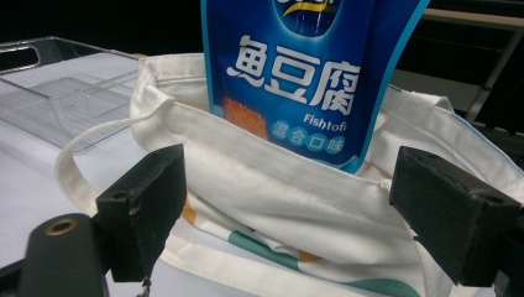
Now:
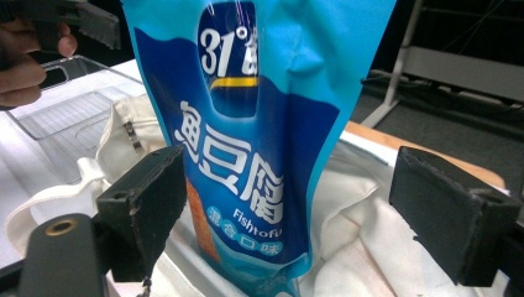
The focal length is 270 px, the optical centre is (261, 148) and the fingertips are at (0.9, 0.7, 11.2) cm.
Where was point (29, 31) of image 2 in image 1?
out of view
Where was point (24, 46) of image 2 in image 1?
out of view
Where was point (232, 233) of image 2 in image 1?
[301, 138]
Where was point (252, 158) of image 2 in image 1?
[322, 68]
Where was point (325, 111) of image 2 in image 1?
[407, 3]
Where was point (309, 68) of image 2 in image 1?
out of view
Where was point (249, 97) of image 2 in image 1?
[321, 19]
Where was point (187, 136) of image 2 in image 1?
[244, 69]
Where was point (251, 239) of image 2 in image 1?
[322, 137]
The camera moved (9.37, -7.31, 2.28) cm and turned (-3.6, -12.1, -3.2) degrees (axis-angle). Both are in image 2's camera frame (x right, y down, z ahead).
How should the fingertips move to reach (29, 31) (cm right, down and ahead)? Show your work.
Same point in image 1: out of view, so can't triangulate
Estimated depth ≈ 22.8 cm
Right of the camera ≈ -19.8 cm
Down from the camera ≈ -10.0 cm
Offset = (right, down, depth) - fingertips = (-19.8, -10.0, 22.8) - (0.9, 0.7, 11.2) = (-20.7, -10.7, 11.6) cm
Between the fingers? no
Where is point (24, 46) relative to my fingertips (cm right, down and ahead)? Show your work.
Same point in image 1: out of view, so can't triangulate
Estimated depth ≈ 22.9 cm
Right of the camera ≈ -20.3 cm
Down from the camera ≈ -8.7 cm
Offset = (right, down, depth) - fingertips = (-20.3, -8.7, 22.9) - (0.9, 0.7, 11.2) = (-21.2, -9.4, 11.7) cm
Between the fingers? no
